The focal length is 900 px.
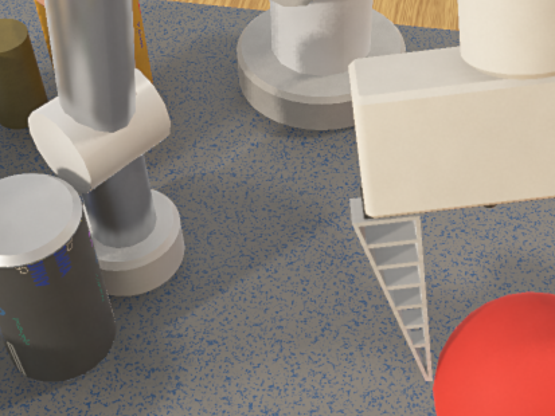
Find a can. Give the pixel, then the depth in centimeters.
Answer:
(39,275), 48.0 centimeters

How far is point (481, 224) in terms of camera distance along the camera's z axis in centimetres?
62.9

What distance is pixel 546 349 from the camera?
331 mm

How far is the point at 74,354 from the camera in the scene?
1.772ft

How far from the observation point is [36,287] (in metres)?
0.49

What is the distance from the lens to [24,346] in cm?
52.8

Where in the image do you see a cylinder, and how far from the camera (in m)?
(8, 70), 0.667 m

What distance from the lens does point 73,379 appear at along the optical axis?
55.6 centimetres

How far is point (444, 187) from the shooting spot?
0.985 ft

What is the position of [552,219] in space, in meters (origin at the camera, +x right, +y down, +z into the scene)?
(0.196, 0.008, 0.630)

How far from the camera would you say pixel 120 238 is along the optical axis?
0.57 metres
